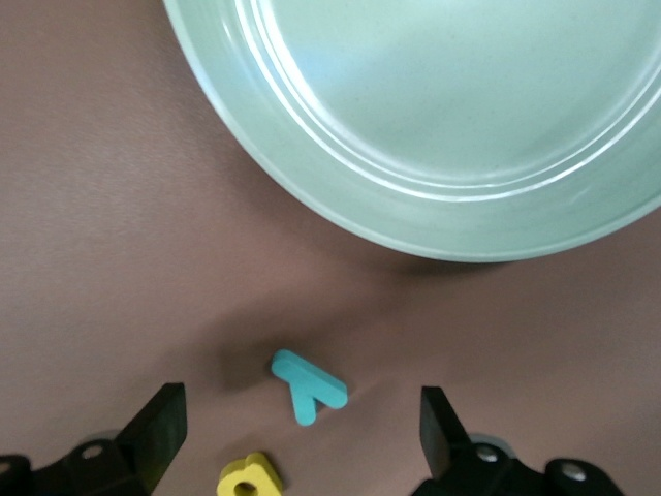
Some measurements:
Can you see whether the surface at <38, 200> or the surface at <150, 474> is farther from the camera?
surface at <38, 200>
dist the surface at <38, 200> to the surface at <502, 472> (cm)? No need to be exact. Leave out the unit.
17
I'd like the distance from the camera to the surface at <502, 472>. I need it in cm. No need to be exact. Leave out the unit.
10
Work out how far the surface at <20, 191> is from the camera's viewpoint. I need it in cm. No need to be exact. Leave out the unit.
14
Between the surface at <366, 417> and the surface at <384, 241>, which is further from where the shot was taken?
surface at <366, 417>
What's the camera's distance to the surface at <436, 452> (cm)? No need to be exact. Leave out the unit.
13
Not the pixel distance, the real one: how far is the surface at <436, 452> from the surface at <366, 417> (cm)? No need to be exact. Leave out the unit.
5
